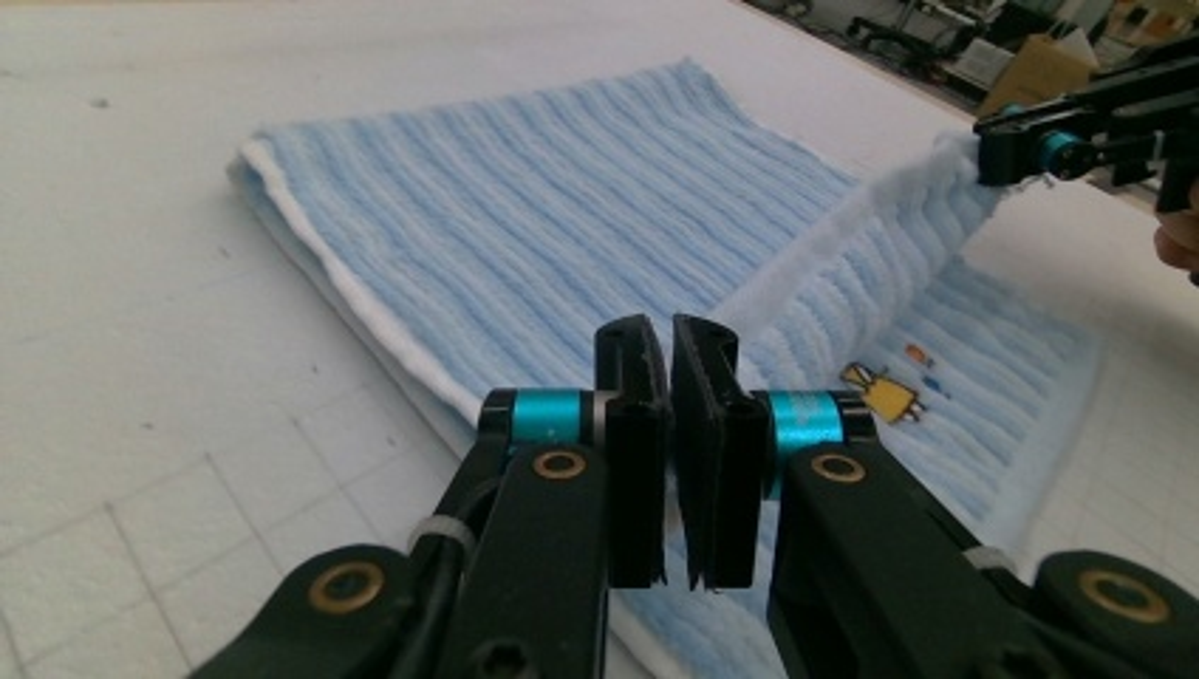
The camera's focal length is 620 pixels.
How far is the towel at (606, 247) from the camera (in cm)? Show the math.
Real span ≈ 35.8 cm
Edge pixels: (237, 161), (1096, 361)
Apparent span = √((1096 - 237)² + (361 - 161)²) = 882 px
Depth = focal length · real span / apparent span = 620 · 35.8 / 882 = 25.2 cm
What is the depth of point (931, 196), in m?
0.244
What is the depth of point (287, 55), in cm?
29.2
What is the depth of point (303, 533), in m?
0.135
